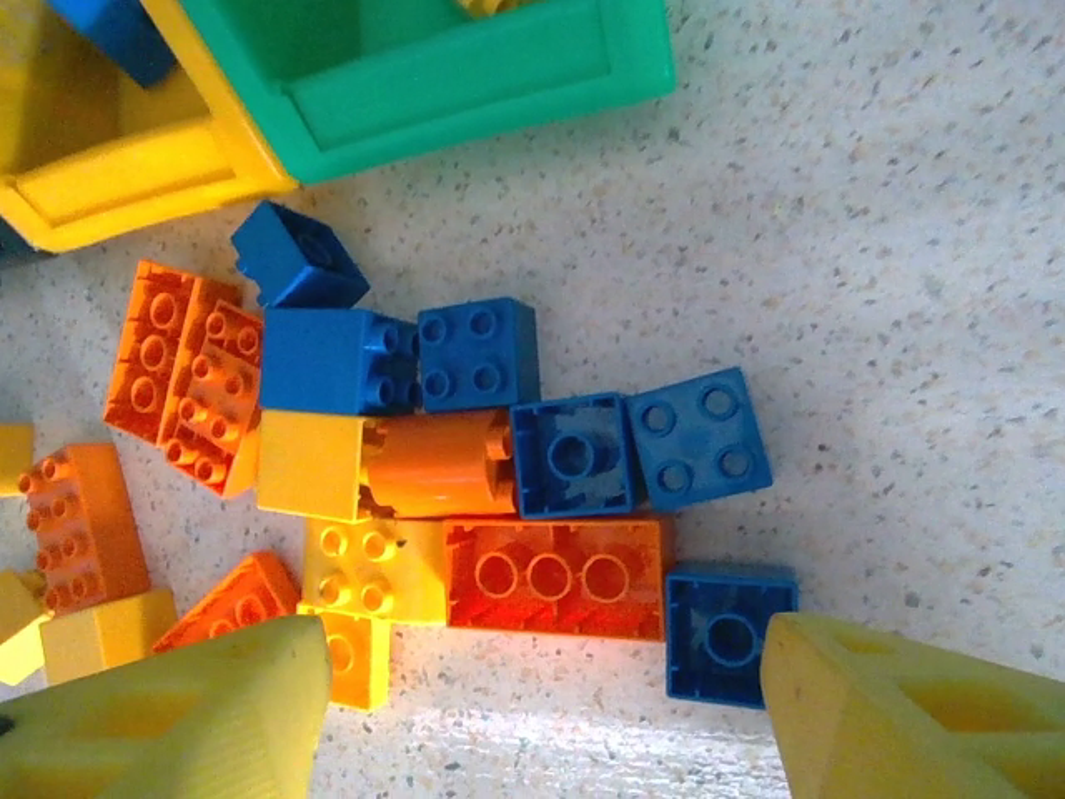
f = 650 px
Which way should the stowed yellow block located at <87, 641> slide to get closer to the centre of the photo, left or right?
A) right
B) left
A
If a spotlight sweeping sideways lit the blue brick located at <701, 450> first and then the stowed yellow block located at <87, 641>, which way was it moving, right or left?
A) right
B) left
B
If the orange lego located at <90, 558> were pushed directly away from the centre of the photo, which way would it move in the image, right or left?
A) right
B) left
B
If x-coordinates increased from the right edge toward the left edge, would the blue brick located at <701, 450> have a lower x-coordinate than the orange lego located at <90, 558>?
A) no
B) yes
B
